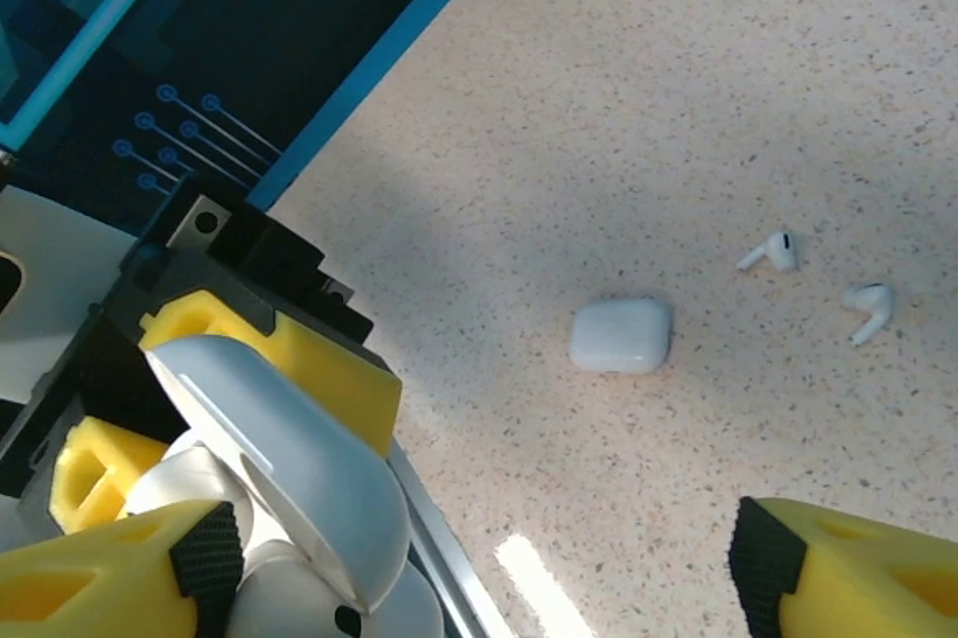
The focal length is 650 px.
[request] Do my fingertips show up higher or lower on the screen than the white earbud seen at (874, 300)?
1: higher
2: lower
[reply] 2
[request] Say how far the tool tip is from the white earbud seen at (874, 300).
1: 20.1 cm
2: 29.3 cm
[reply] 2
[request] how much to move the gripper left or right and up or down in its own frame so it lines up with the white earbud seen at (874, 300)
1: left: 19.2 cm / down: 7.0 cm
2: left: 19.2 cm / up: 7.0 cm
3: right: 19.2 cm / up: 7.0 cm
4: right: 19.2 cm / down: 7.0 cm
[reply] 4
